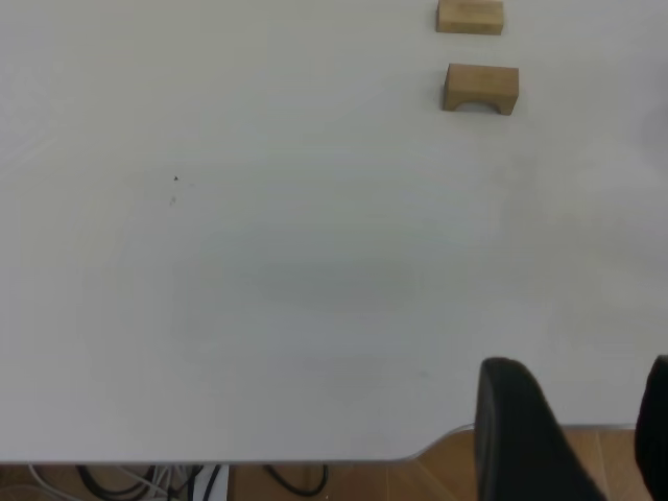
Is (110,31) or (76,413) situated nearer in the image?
(76,413)

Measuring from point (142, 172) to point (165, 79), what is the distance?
10.2 cm

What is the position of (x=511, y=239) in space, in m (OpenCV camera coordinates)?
(0.141, -0.015, 0.527)

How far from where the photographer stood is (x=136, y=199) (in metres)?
0.55

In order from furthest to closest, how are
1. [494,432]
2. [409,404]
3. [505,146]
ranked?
[505,146] → [409,404] → [494,432]

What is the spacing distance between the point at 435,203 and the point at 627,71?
0.753ft

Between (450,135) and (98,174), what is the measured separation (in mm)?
309

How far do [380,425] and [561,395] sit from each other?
0.14 m

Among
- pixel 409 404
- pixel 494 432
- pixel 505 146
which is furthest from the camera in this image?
pixel 505 146

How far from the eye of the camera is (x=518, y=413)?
0.10 metres

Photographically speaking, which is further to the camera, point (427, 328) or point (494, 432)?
point (427, 328)

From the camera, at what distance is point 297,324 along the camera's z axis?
0.50m

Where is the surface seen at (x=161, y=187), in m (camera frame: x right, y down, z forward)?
(-0.154, -0.061, 0.552)

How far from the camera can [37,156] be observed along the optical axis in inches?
22.31

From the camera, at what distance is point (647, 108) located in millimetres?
579

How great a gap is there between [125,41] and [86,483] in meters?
0.92

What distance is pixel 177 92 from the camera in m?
0.59

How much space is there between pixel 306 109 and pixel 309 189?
84 millimetres

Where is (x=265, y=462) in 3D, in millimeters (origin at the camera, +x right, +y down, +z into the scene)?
(-54, 147, 461)

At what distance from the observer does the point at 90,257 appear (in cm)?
52.5

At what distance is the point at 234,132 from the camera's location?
1.885 feet

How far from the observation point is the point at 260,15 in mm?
631
